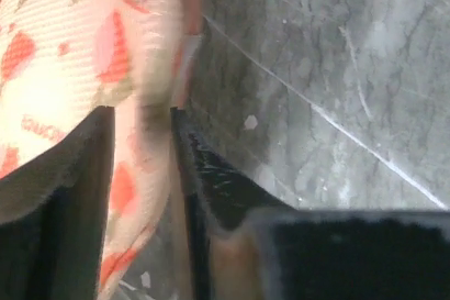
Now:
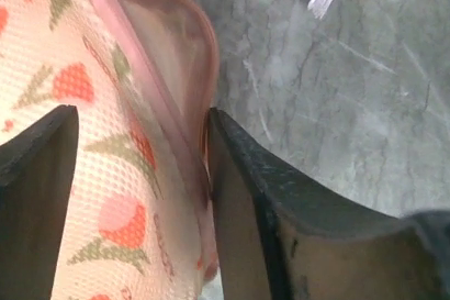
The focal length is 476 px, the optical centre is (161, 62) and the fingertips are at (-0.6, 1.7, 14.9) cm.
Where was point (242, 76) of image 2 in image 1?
[337, 45]
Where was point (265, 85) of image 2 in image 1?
[365, 55]
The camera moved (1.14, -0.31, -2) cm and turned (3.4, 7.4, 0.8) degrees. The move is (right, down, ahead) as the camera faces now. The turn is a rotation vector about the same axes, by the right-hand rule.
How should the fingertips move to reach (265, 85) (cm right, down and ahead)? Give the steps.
Same point in image 1: (365, 55)
Lens distortion: small
Without the rotation = (365, 55) rotated by (-3.4, -7.4, -0.8) degrees = (296, 81)
Disparity in x = 296 - 265 = 31 px
Pixels from centre = 296 - 161 = 135 px
Depth = (focal length * move right - pixels from centre * move ahead) / disparity = (476 * 1.14 - 135 * (-2)) / 31 = (542.64 - (-270)) / 31 = 812.64 / 31 = 26.2 cm
Right of the camera = (x - centre x) * depth / focal length = (265 - 161) * 26.2 / 476 = 5.7 cm
Down from the camera = (y - centre y) * depth / focal length = (85 - 62) * 26.2 / 476 = 1.3 cm
From the fingertips = (right, down, depth) - fingertips = (5.7, 1.3, 26.2) - (-0.6, 1.7, 14.9) = (6.3, -0.4, 11.3) cm
Would the fingertips close on that exact spot? no
